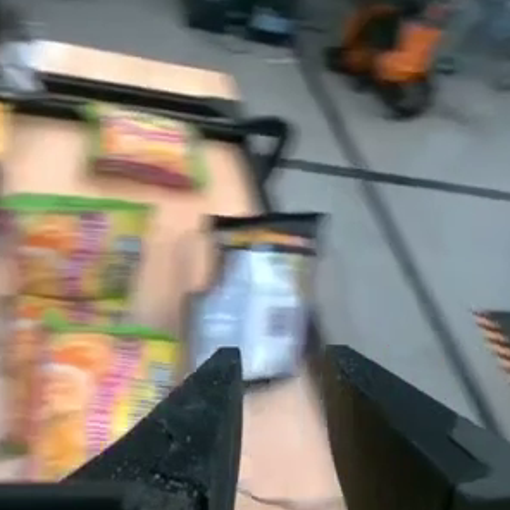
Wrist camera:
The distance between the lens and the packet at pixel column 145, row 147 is 68.5 centimeters.
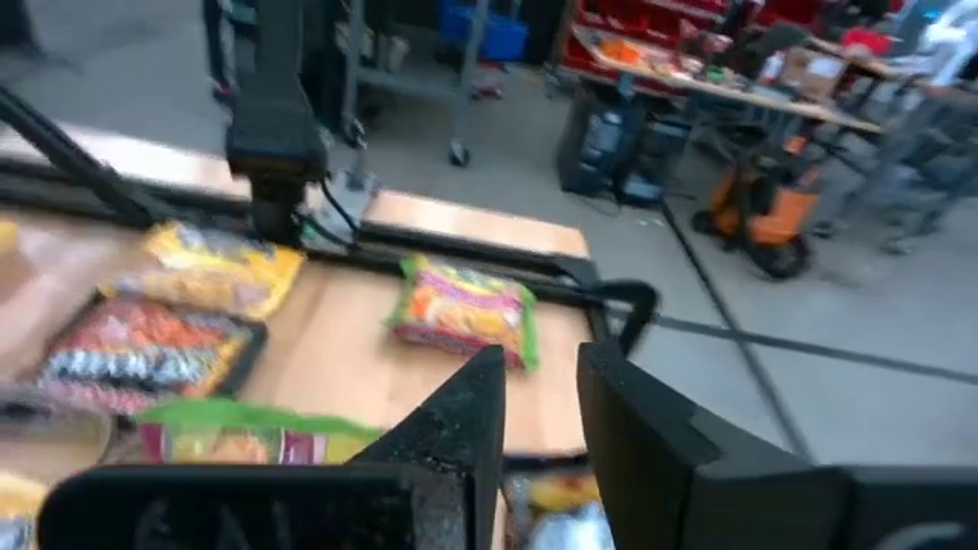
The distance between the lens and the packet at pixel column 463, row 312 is 48.1 centimeters.
